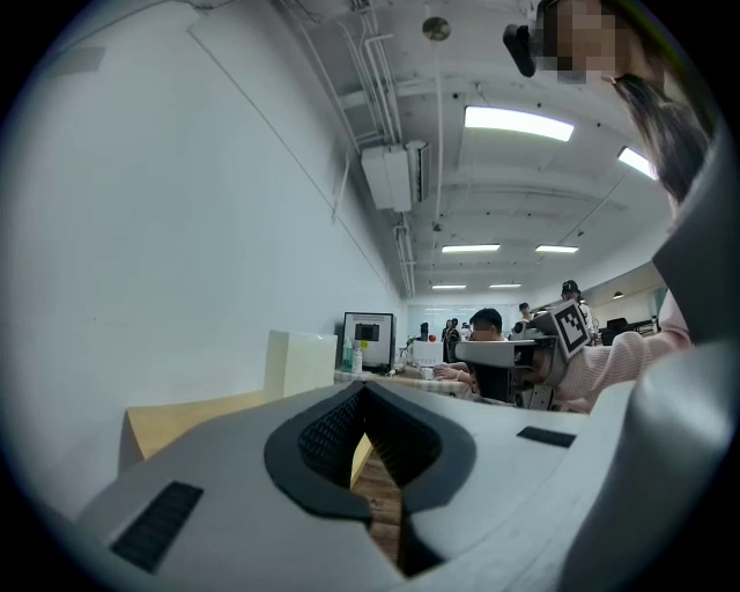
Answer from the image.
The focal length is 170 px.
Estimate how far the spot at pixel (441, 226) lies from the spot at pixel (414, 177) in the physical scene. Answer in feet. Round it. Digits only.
4
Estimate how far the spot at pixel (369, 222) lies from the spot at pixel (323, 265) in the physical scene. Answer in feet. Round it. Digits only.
5
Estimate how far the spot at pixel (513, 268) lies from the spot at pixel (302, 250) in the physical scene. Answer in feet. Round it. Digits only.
20
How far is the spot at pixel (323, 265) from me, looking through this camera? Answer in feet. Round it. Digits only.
4
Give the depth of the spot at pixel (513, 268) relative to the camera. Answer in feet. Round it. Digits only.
15
